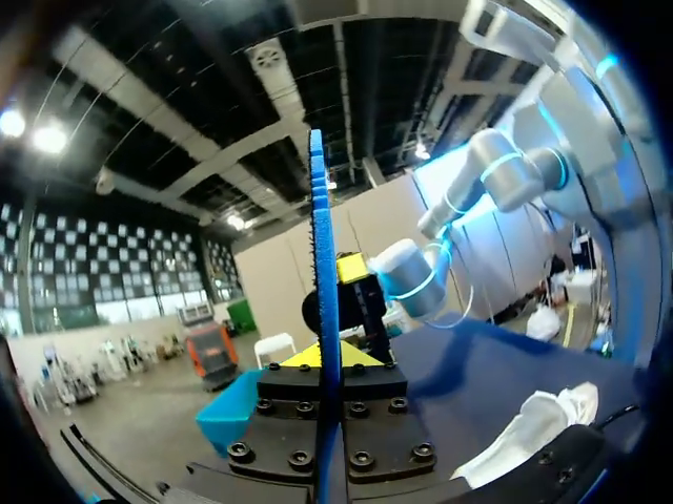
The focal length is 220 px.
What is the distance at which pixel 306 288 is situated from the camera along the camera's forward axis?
2.542m

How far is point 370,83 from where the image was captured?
4158mm

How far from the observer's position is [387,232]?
221.9 centimetres

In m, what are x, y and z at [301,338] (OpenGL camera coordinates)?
(-0.392, -0.960, -2.481)

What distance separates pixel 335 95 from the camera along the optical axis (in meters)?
4.407

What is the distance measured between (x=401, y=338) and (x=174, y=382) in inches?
211.72

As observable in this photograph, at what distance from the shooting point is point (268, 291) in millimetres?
2643

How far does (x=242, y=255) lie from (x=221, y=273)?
19.276 ft

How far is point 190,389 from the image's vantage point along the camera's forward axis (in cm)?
310.2

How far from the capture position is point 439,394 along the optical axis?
439mm

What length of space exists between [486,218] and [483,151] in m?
2.108

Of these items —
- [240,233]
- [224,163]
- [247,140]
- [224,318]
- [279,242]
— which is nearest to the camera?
[279,242]

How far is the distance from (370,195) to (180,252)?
763.9 centimetres

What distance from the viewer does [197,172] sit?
5.089 metres

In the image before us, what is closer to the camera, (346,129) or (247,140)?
(247,140)

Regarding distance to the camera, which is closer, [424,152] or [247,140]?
[247,140]

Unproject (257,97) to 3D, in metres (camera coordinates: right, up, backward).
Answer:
(-1.769, 3.663, -3.880)

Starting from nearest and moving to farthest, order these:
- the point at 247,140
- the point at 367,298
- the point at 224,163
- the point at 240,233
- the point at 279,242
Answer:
the point at 367,298 < the point at 279,242 < the point at 247,140 < the point at 224,163 < the point at 240,233

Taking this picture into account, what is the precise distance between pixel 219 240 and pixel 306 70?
22.348ft

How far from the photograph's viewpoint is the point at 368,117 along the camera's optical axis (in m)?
5.275

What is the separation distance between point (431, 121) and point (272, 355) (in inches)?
288.14

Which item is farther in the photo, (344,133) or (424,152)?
(424,152)

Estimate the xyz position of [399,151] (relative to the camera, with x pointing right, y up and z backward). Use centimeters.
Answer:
(224.6, 368.3, -690.4)
